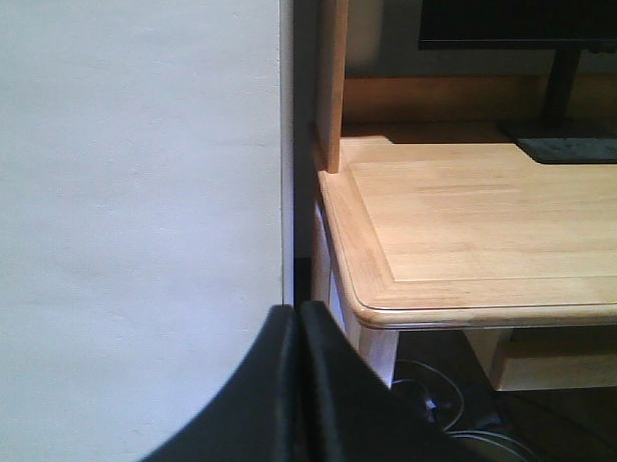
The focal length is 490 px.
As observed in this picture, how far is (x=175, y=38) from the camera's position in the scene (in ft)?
1.94

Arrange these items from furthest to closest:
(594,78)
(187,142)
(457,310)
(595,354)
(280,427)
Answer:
1. (594,78)
2. (187,142)
3. (595,354)
4. (457,310)
5. (280,427)

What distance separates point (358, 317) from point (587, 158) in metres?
0.50

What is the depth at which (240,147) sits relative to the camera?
66.8cm

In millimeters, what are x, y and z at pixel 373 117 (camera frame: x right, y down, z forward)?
(116, -204, 887)

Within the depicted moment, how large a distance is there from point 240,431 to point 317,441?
0.01 m

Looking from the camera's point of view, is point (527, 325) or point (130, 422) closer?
point (527, 325)

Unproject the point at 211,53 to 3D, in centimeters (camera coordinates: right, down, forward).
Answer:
(-11.9, -22.0, 60.3)

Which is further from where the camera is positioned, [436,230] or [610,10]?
[610,10]

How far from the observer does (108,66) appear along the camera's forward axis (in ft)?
1.98

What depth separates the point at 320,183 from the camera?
2.268 ft

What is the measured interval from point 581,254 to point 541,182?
0.586ft

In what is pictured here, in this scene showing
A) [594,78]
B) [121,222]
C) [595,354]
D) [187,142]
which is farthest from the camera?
[594,78]

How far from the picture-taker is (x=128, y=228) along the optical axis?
0.72 metres

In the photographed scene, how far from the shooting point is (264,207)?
0.72m

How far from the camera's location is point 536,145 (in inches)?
30.64

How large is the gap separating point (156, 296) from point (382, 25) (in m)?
0.58

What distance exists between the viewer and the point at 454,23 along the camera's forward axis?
0.67 meters

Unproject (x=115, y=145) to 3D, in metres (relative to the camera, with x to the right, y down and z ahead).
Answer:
(-0.258, -0.115, 0.655)

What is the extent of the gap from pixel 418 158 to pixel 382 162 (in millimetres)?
59

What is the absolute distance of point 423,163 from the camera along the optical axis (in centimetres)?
73.1

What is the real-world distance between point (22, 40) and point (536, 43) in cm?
66.8
